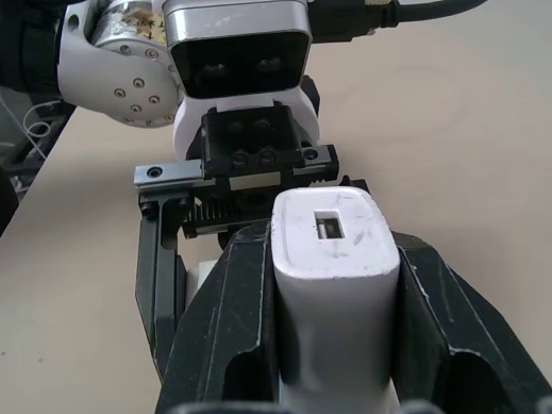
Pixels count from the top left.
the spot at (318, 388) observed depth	8 centimeters.
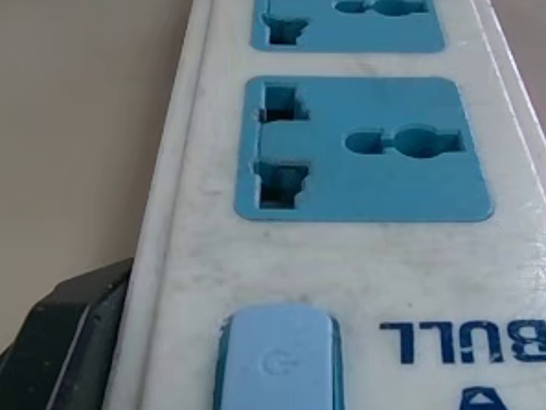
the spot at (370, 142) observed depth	11 centimeters.
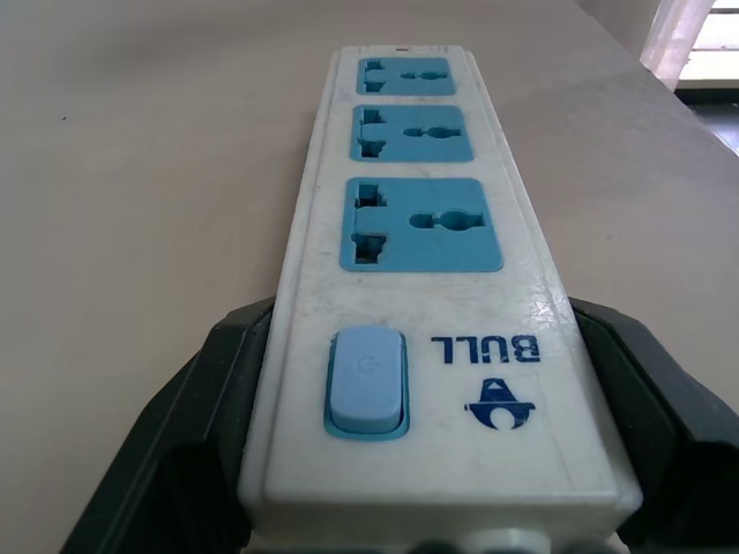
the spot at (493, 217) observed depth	10 centimeters.
